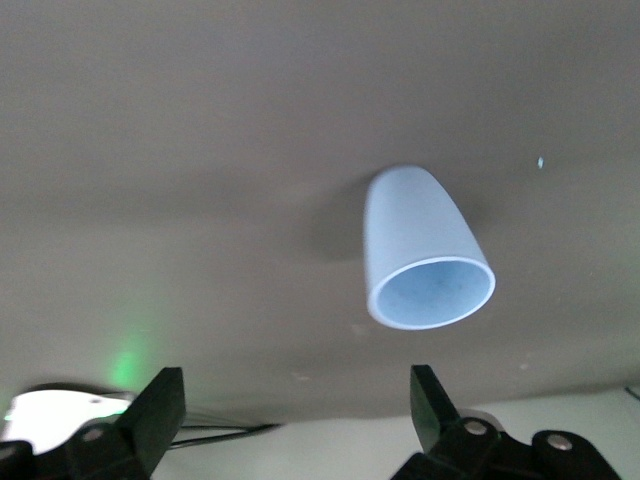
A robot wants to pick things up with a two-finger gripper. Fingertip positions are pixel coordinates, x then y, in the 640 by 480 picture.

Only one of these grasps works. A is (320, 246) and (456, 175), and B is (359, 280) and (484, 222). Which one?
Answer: B

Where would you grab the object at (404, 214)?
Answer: [[352, 277], [495, 240]]

